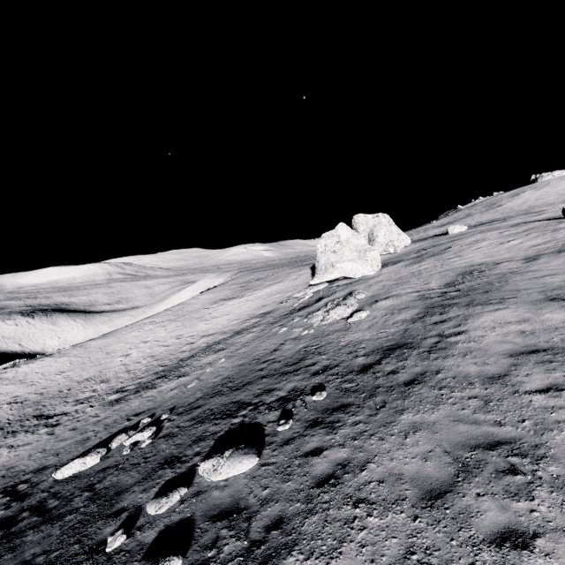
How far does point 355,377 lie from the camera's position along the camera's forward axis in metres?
10.5

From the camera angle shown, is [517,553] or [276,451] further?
[276,451]

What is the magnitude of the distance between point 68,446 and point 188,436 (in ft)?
32.9

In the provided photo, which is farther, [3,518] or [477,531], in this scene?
[3,518]

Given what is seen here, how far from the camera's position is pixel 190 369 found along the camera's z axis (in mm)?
21969

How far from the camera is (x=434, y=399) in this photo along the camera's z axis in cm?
765

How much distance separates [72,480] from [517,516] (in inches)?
578

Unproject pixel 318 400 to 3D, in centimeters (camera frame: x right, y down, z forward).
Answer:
(126, 417, 999)

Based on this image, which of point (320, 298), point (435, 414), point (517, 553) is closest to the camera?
point (517, 553)

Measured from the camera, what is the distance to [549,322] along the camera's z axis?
9477 mm

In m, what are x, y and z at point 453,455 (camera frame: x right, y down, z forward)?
(3.50, 3.56, 5.79)

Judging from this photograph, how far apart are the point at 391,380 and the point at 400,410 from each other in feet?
5.77

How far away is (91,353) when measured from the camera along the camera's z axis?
37.1m

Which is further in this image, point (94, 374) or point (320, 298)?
point (94, 374)

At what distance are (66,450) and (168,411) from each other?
20.7 ft

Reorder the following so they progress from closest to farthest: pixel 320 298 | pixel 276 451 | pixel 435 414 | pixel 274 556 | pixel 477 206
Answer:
pixel 274 556
pixel 435 414
pixel 276 451
pixel 320 298
pixel 477 206

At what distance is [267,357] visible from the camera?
17047 millimetres

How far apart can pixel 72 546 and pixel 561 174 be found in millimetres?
105961

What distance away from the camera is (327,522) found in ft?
17.4

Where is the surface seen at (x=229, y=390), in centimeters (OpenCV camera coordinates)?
(-270, 547, 1430)

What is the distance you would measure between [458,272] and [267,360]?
45.5ft

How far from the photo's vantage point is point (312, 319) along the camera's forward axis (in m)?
19.7

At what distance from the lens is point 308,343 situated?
633 inches
